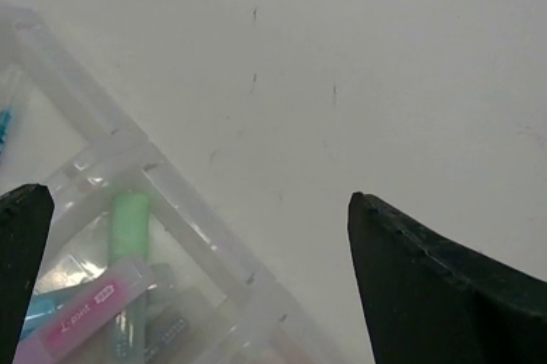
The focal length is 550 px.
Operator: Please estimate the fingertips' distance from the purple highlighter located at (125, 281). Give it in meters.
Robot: approx. 0.181 m
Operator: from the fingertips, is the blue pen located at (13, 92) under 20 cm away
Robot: no
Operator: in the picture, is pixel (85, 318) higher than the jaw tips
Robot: no
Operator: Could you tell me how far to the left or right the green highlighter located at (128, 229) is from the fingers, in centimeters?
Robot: 4.9 cm to the left
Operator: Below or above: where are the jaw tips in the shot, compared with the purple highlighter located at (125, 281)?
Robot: above
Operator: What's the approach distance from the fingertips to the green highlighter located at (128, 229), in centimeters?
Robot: approx. 9.0 cm
